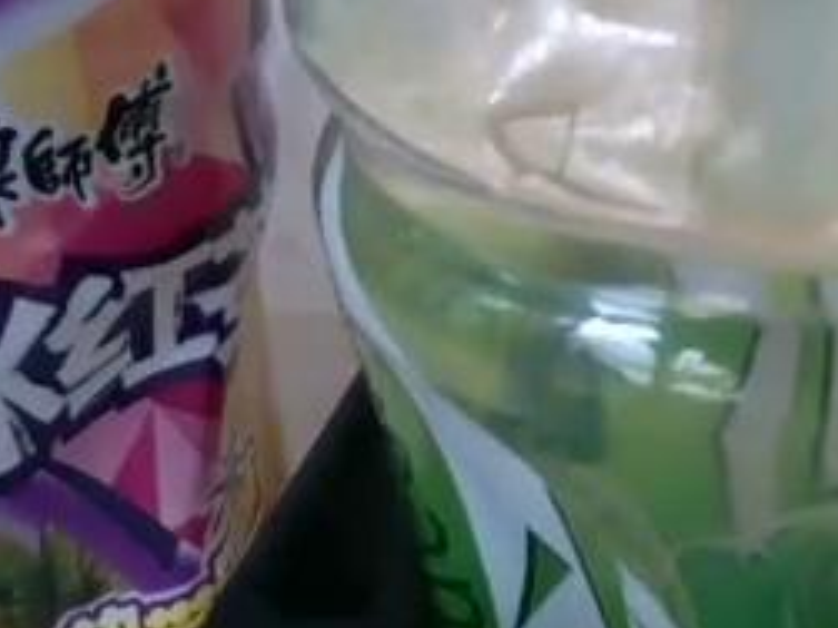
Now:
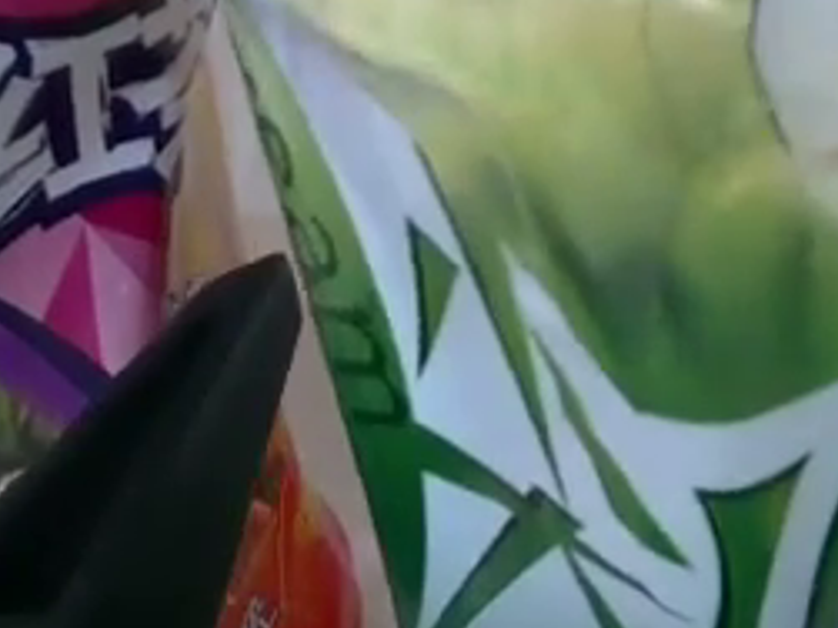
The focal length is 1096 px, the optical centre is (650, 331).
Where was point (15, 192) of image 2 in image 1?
[98, 384]
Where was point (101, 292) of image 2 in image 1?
[163, 459]
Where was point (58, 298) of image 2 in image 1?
[125, 466]
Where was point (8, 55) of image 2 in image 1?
[106, 284]
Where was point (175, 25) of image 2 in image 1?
[240, 240]
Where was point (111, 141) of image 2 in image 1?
[181, 338]
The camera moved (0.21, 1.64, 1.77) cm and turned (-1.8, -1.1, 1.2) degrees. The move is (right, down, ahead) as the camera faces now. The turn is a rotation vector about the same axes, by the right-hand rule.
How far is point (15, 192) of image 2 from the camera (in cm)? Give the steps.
In image 1: (98, 384)
Lens distortion: small
With the camera's turn undone = (98, 384) rotated by (1.8, 1.1, -1.2) degrees = (126, 360)
Parallax in y = 360 - 192 = 168 px
Pixels from centre = 360 - 331 = 29 px
Depth = (focal length * move down - pixels from centre * move ahead) / parallax = (1096 * 1.64 - 29 * 1.77) / 168 = (1797.44 - 51.33) / 168 = 1746.11 / 168 = 10.4 cm
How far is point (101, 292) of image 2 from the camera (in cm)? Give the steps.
In image 1: (163, 459)
Lens distortion: small
With the camera's turn undone = (163, 459) rotated by (1.8, 1.1, -1.2) degrees = (192, 433)
Parallax in y = 433 - 292 = 141 px
Pixels from centre = 433 - 331 = 102 px
Depth = (focal length * move down - pixels from centre * move ahead) / parallax = (1096 * 1.64 - 102 * 1.77) / 141 = (1797.44 - 180.54) / 141 = 1616.9 / 141 = 11.5 cm
